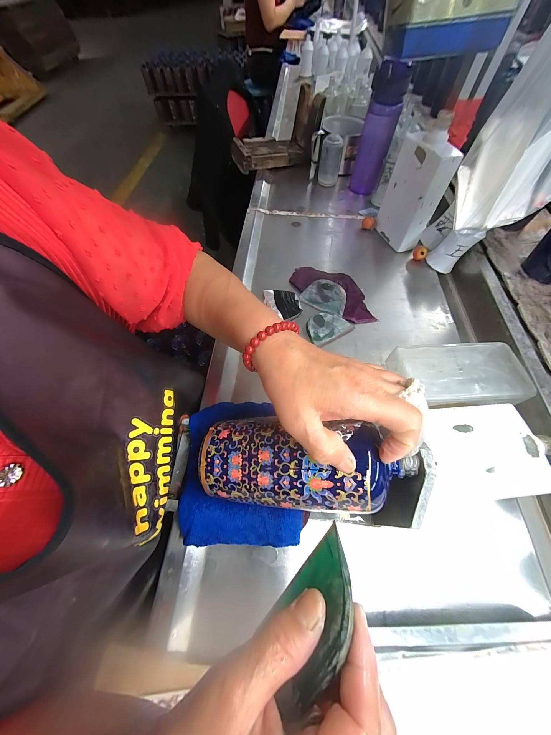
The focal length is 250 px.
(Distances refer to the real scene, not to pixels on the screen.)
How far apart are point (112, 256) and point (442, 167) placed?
52.1 centimetres

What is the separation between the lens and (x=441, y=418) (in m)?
0.31

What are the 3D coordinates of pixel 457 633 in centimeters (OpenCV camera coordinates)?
(16.9, 24.6, 23.2)

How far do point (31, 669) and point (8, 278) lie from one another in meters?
0.24

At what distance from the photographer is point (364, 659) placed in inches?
4.68

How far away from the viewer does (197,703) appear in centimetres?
11.7

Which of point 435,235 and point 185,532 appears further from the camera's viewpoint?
point 435,235

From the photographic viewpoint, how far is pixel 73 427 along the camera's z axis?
0.18 metres

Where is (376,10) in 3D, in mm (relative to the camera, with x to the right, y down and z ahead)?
(662, -2345, 1641)

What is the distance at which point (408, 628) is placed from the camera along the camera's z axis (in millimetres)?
233

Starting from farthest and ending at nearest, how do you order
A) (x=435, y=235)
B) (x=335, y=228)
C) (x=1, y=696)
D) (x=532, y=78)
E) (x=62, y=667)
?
(x=335, y=228)
(x=435, y=235)
(x=532, y=78)
(x=62, y=667)
(x=1, y=696)

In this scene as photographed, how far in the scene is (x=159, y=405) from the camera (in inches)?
9.75

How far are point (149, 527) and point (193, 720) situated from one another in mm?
122

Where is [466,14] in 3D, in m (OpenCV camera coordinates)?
(0.248, -0.458, 0.325)

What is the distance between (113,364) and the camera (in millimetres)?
206

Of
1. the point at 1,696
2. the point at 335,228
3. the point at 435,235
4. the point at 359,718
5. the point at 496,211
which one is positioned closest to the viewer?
the point at 359,718

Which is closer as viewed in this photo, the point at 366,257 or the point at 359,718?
the point at 359,718

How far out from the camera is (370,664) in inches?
4.64

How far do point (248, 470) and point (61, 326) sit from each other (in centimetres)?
17.7

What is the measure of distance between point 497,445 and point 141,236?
46.1 cm

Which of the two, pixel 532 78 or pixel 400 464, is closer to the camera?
pixel 400 464

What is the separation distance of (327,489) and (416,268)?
1.737 ft

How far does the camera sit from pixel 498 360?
357 mm
